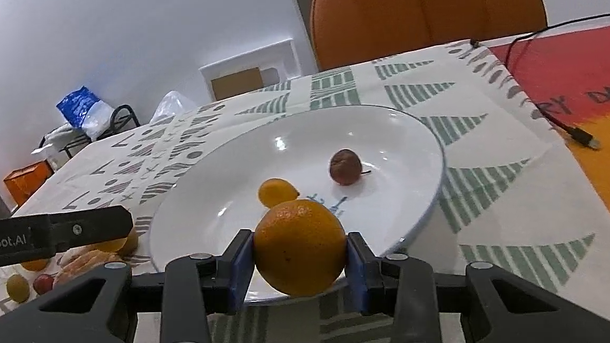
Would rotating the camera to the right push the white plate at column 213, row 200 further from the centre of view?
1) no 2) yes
2

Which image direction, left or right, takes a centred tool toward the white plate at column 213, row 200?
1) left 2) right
1

